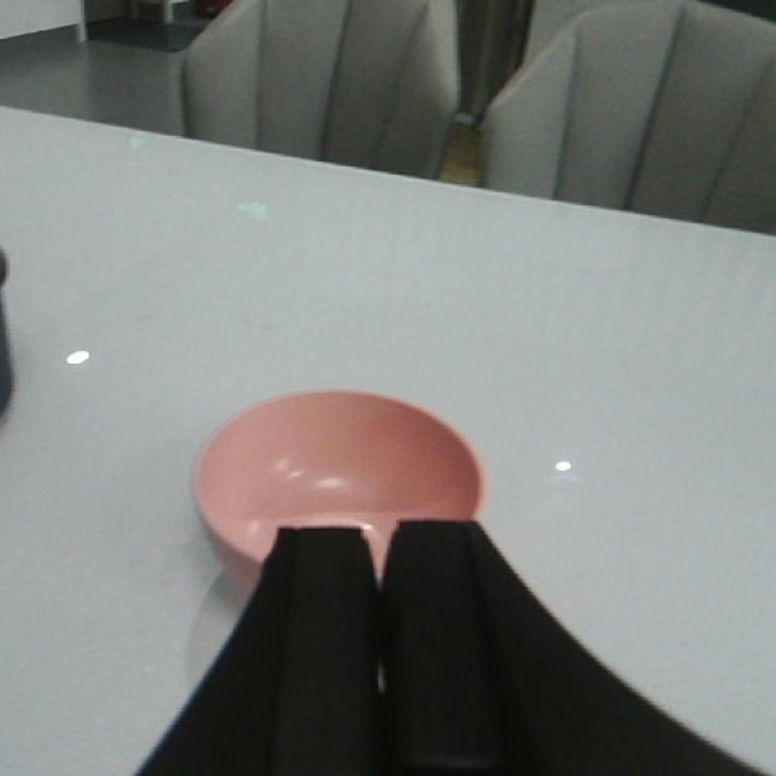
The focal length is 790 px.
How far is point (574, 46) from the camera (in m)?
1.210
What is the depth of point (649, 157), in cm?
124.4
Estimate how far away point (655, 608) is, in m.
0.386
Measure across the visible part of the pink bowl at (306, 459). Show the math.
Real size ≈ 13.2 cm
Edge pixels: (195, 494), (478, 469)
Size in pixels = √((478 - 195)² + (494 - 469)²) = 284 px
